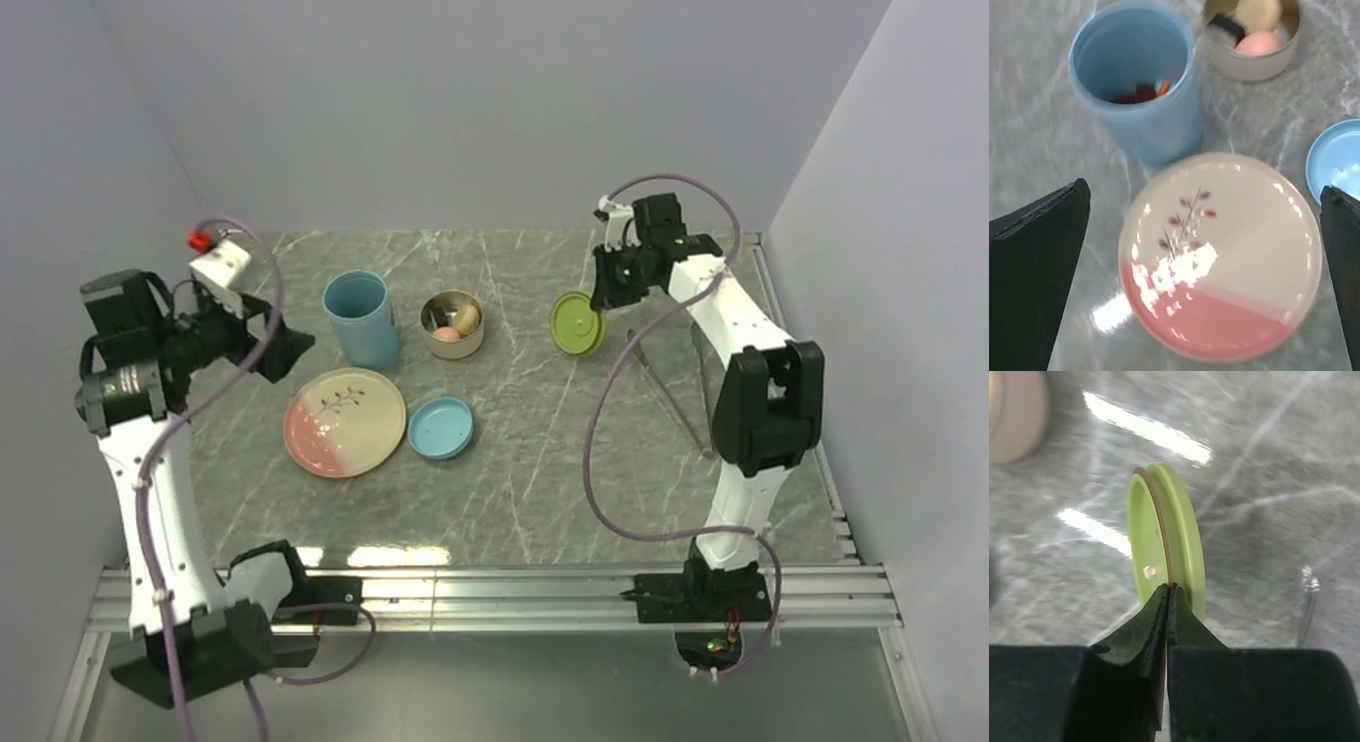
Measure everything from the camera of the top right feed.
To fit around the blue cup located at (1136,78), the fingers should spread 0.10 metres.
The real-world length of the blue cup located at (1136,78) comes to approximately 0.18 metres.
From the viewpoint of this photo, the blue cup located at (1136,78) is 0.47 metres away.
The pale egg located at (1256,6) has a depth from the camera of 0.49 metres.
